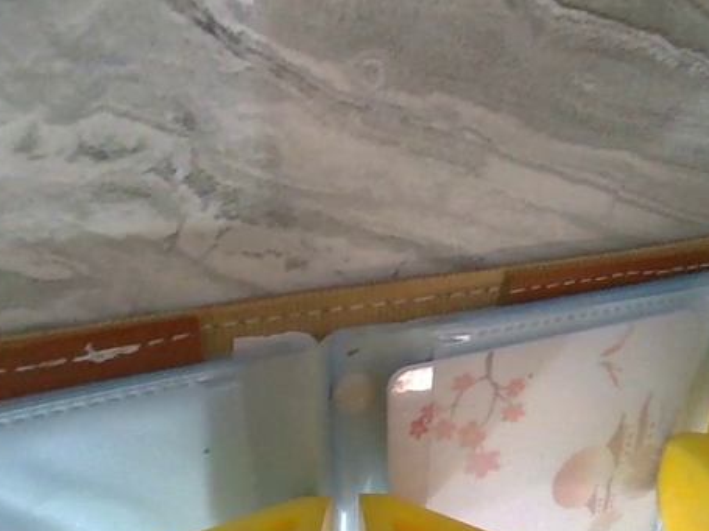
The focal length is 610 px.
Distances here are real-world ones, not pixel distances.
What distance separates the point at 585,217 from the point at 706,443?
4.3 centimetres

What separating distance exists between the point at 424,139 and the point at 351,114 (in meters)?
0.01

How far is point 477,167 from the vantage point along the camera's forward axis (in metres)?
0.09

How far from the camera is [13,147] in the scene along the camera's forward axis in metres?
0.07

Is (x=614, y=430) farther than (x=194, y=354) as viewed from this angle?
Yes

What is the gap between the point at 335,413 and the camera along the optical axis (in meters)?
0.09

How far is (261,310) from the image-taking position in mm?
81

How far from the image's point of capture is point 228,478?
8.1 centimetres

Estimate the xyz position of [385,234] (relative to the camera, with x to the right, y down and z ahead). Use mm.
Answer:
(4, -4, 85)

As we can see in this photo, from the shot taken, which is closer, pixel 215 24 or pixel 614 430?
pixel 215 24

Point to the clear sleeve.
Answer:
(31, 500)

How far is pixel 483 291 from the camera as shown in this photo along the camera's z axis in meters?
0.09

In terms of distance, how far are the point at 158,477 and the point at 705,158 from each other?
9.6cm

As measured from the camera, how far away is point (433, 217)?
8.6 cm

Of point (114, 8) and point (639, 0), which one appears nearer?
point (114, 8)

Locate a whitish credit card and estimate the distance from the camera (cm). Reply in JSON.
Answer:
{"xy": [536, 430], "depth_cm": 9.8}

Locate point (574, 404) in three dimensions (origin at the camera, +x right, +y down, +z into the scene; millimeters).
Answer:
(36, 23, 99)

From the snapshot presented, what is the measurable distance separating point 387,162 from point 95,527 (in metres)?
0.06

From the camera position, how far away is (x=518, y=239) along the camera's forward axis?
93 mm
